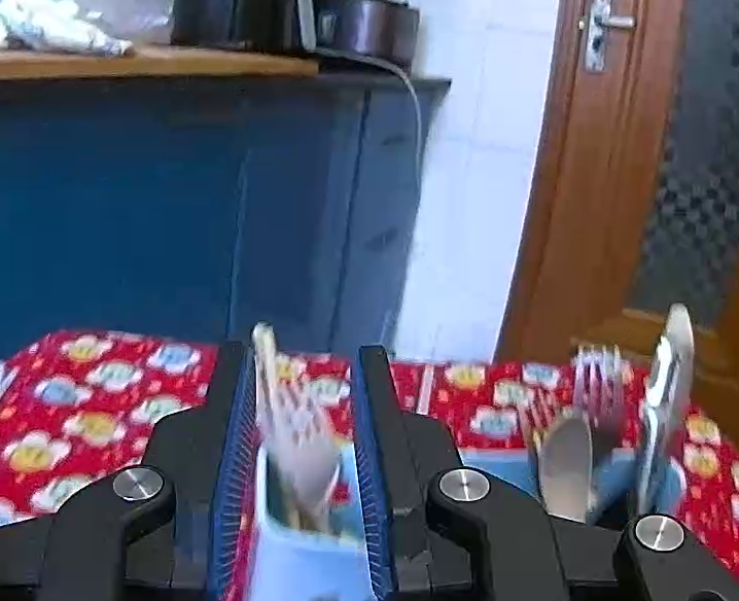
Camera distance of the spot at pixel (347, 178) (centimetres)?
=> About 124.6 centimetres
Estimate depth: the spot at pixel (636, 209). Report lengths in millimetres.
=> About 1400 millimetres
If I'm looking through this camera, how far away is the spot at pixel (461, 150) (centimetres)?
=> About 157.1 centimetres
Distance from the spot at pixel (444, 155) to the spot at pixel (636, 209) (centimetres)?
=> About 51.0 centimetres
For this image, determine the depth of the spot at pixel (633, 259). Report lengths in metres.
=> About 1.439 metres
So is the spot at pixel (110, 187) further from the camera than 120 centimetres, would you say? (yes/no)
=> No
